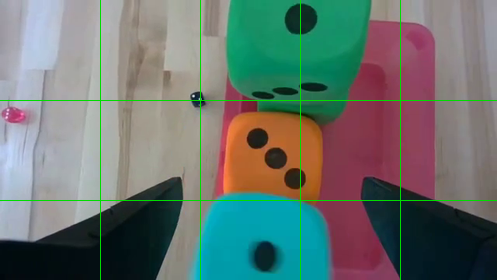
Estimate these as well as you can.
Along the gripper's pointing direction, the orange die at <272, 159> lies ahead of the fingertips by 3.4 in.
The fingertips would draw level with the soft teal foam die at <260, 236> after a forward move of 0.8 in.
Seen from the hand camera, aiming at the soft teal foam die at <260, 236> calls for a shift down.
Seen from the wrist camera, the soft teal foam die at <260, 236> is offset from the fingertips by 0.2 in left.
